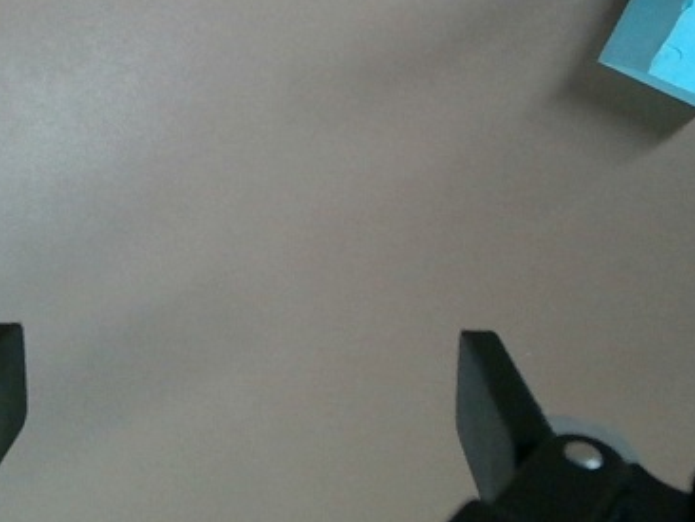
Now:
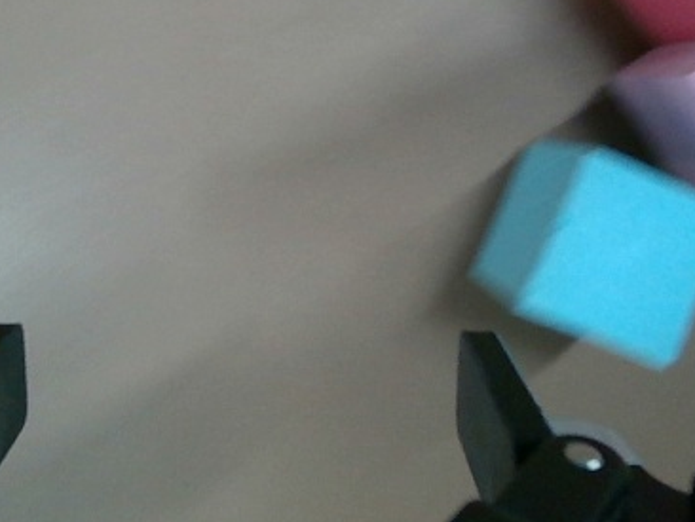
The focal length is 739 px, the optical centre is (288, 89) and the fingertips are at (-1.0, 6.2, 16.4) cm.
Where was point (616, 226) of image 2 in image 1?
out of view
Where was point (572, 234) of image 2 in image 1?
out of view
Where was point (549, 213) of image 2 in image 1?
out of view
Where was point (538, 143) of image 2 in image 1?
out of view
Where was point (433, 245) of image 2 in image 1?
[561, 39]
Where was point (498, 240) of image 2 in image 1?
[627, 26]
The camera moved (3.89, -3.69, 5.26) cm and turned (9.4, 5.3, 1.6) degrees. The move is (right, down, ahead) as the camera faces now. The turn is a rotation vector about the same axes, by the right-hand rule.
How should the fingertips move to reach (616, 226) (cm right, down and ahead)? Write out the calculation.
Same point in image 1: out of view, so can't triangulate
Estimated depth ≈ 26.0 cm
Right of the camera = (x - centre x) × depth / focal length = (616 - 288) × 26.0 / 739 = 11.5 cm
Down from the camera = (y - centre y) × depth / focal length = (226 - 89) × 26.0 / 739 = 4.8 cm
Offset = (right, down, depth) - fingertips = (11.5, 4.8, 26.0) - (-1.0, 6.2, 16.4) = (12.5, -1.4, 9.6) cm
Between the fingers? no
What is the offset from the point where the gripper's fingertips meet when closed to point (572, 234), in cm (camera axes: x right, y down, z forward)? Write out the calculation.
Same point in image 1: out of view, so can't triangulate
Estimated depth ≈ 25.9 cm
Right of the camera = (x - centre x) × depth / focal length = (572 - 288) × 25.9 / 739 = 10.0 cm
Down from the camera = (y - centre y) × depth / focal length = (234 - 89) × 25.9 / 739 = 5.1 cm
Offset = (right, down, depth) - fingertips = (10.0, 5.1, 25.9) - (-1.0, 6.2, 16.4) = (11.0, -1.1, 9.5) cm
Between the fingers? no
